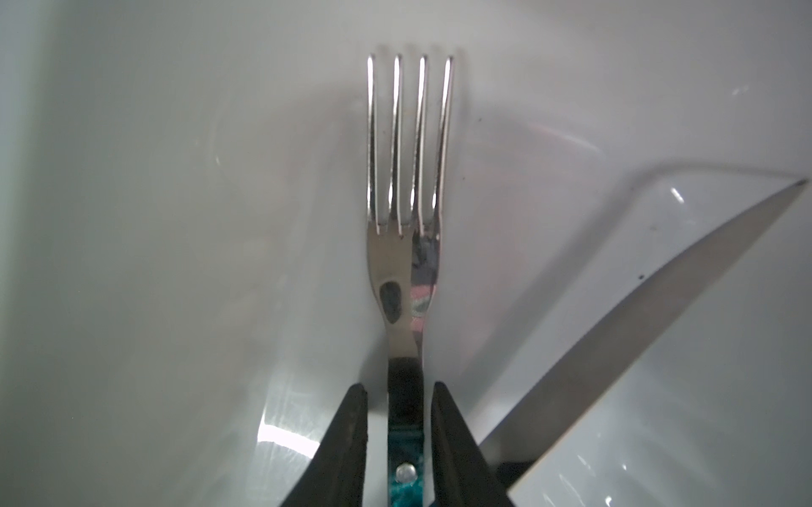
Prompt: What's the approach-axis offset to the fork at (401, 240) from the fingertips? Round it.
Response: Roughly 0.02 m.

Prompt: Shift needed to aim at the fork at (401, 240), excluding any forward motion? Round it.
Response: 0.00 m right / 0.05 m up.

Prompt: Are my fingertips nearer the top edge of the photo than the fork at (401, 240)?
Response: No.

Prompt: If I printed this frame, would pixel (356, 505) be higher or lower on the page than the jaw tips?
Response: Lower.

